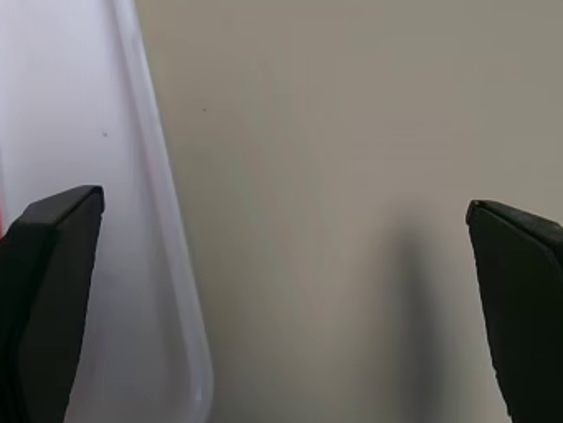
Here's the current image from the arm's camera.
**Question:** Depth to the spot at pixel (147, 93), please.
**Answer:** about 0.15 m

**Question:** Can you measure the spot at pixel (147, 93) to the spot at pixel (131, 286)?
**Answer:** about 0.04 m

**Question:** How far are the spot at pixel (535, 342) and the spot at pixel (159, 156) from each other?
**Answer:** about 0.09 m

**Question:** Okay, the spot at pixel (535, 342) versus the spot at pixel (131, 286): which one's closer to the camera?
**Answer:** the spot at pixel (535, 342)

**Question:** Tell me the distance from the camera to the spot at pixel (387, 321).
**Answer:** about 0.14 m

**Question:** How far is it from the spot at pixel (387, 321) over to the spot at pixel (397, 95)?
**Answer:** about 0.05 m

**Question:** Please report the distance between the lens and the spot at pixel (397, 95).
**Answer:** about 0.16 m

